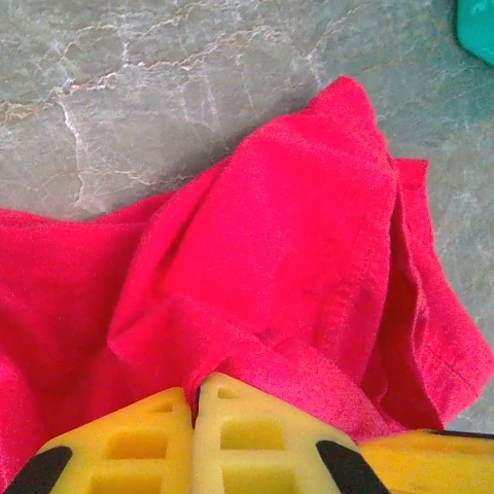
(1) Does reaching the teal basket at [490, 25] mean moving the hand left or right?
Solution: Right
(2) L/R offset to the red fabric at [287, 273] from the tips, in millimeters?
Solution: 42 millimeters right
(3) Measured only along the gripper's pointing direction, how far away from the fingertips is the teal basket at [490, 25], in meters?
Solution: Roughly 0.261 meters
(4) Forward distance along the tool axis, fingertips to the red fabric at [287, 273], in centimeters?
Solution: Roughly 9.4 centimeters
